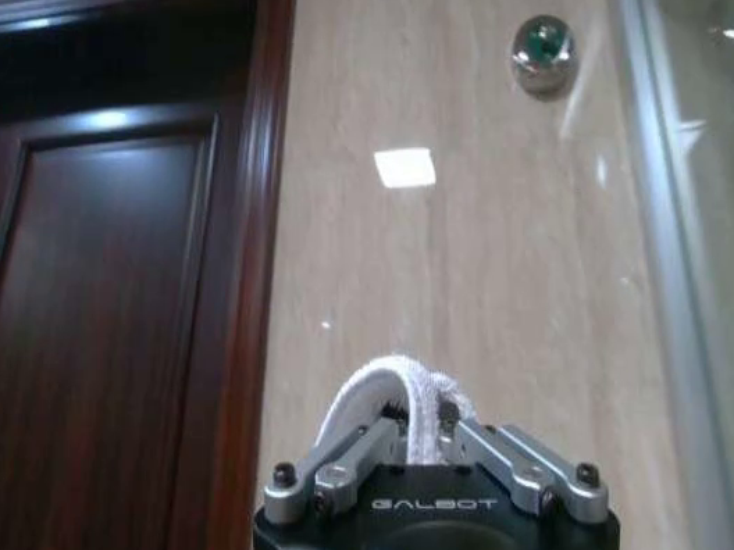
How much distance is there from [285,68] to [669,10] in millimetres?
582

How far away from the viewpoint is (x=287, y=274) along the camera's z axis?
2.210 feet

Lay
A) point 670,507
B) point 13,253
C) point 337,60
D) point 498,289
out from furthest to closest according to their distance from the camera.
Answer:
1. point 13,253
2. point 337,60
3. point 498,289
4. point 670,507

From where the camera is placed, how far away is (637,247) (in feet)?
1.79

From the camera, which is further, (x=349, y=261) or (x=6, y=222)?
(x=6, y=222)

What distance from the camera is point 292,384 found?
0.62 meters

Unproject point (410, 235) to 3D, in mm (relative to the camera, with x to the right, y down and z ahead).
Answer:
(62, -43, 643)

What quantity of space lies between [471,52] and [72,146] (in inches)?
30.57

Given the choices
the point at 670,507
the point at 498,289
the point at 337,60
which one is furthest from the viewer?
the point at 337,60

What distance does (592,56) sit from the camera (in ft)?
2.15

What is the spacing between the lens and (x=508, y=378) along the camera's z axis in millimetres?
550

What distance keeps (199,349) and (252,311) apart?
139 millimetres

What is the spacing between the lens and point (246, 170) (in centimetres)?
72.5

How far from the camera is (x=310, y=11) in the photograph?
2.628 ft

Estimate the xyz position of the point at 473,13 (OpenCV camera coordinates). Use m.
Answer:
(0.173, -0.322, 0.724)

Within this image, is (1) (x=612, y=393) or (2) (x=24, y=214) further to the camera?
(2) (x=24, y=214)

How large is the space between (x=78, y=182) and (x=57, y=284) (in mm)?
154

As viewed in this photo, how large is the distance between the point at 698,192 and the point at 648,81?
149 millimetres

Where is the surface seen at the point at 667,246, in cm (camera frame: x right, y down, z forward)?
(36.8, -2.6, 52.8)

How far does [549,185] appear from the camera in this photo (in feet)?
2.00

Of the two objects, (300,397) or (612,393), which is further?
(300,397)

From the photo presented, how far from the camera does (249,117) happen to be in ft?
2.46

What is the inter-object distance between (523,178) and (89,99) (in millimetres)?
852
